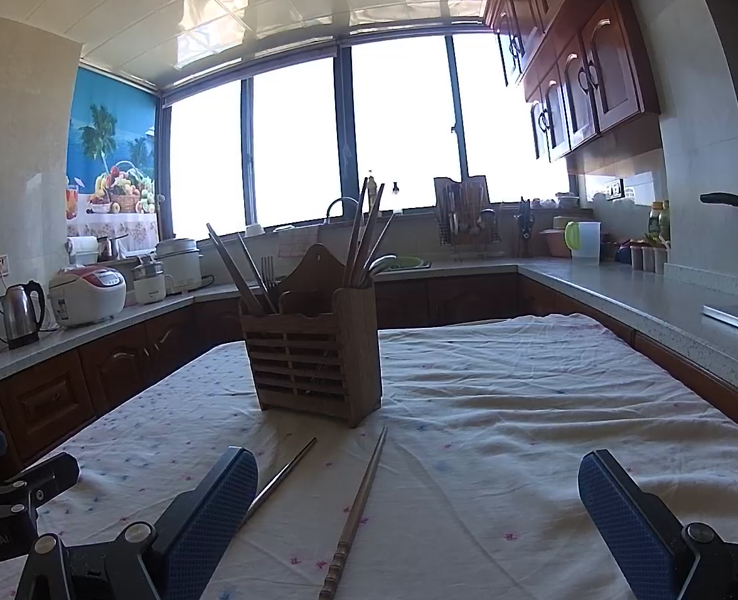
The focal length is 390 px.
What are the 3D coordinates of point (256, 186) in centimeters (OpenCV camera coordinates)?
(-73.3, -73.1, 235.1)

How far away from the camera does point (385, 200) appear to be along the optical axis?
210.3cm

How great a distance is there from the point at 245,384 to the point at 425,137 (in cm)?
197.4

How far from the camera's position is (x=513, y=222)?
5.795 ft

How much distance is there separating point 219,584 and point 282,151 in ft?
7.993

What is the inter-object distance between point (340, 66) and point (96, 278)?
1837 millimetres

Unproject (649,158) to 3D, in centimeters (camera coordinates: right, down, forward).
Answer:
(105.1, -58.8, 113.4)

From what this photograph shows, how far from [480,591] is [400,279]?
1.383 m

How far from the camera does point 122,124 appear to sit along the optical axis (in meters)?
1.928

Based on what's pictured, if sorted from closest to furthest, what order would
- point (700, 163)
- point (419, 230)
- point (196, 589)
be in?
point (196, 589) → point (700, 163) → point (419, 230)

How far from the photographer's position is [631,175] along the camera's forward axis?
4.292ft

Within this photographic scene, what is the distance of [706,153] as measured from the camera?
57.0 cm

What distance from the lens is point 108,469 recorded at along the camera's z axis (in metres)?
0.308

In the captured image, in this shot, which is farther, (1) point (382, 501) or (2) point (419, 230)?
(2) point (419, 230)

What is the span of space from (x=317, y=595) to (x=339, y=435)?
0.199 metres

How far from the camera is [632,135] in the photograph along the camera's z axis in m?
0.973

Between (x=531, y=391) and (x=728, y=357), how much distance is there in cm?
23.4

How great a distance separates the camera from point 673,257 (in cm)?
78.6

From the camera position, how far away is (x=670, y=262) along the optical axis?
82.5 cm

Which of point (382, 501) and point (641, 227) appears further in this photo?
point (641, 227)

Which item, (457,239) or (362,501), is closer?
(362,501)

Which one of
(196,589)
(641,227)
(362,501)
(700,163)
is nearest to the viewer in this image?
(196,589)

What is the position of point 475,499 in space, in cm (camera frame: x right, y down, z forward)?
(7.2, 13.8, 23.6)
